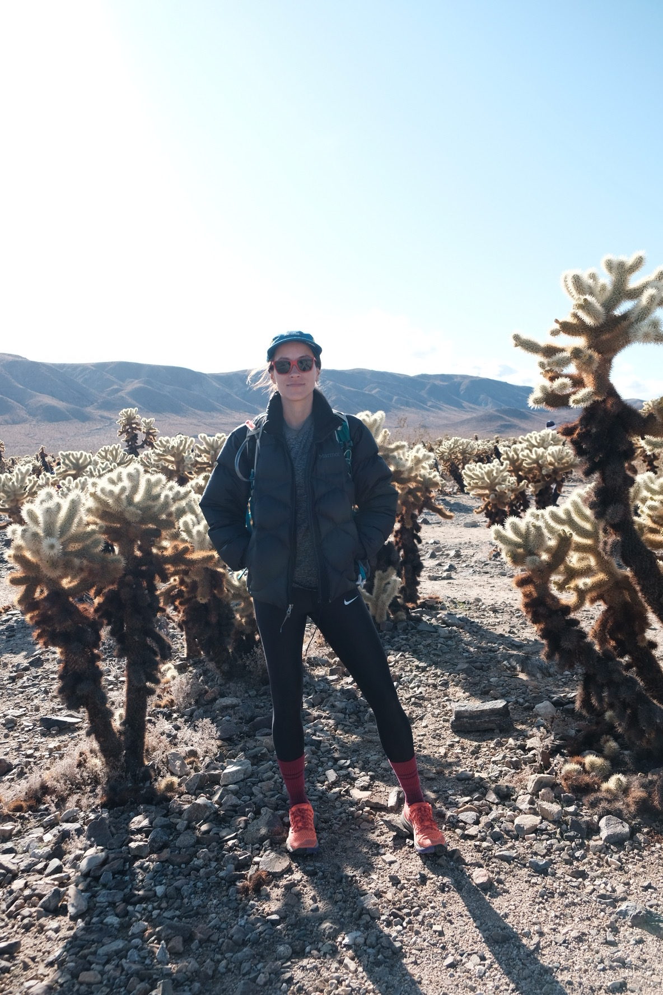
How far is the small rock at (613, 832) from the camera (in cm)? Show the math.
Endpoints: (599, 830), (631, 830)
True size ~ 17.7 cm
Size in pixels = 631 - 599 = 32 px
Focal length ~ 620 px
Depth = focal length * true size / size in pixels = 620 * 17.7 / 32 = 342.9 cm
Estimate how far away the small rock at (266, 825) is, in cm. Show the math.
Endpoints: (243, 833), (284, 833)
True size ~ 25.4 cm
Size in pixels = 284 - 243 = 41 px
Depth = focal length * true size / size in pixels = 620 * 25.4 / 41 = 384.1 cm
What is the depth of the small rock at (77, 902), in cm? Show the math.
Endpoints: (73, 885), (73, 919)
True size ~ 17.5 cm
Size in pixels = 919 - 885 = 34 px
Depth = focal length * true size / size in pixels = 620 * 17.5 / 34 = 319.1 cm
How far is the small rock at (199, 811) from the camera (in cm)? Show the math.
Endpoints: (210, 801), (188, 822)
True size ~ 19.8 cm
Size in pixels = sqrt((210 - 188)**2 + (822 - 801)**2) = 30 px
Depth = focal length * true size / size in pixels = 620 * 19.8 / 30 = 409.2 cm
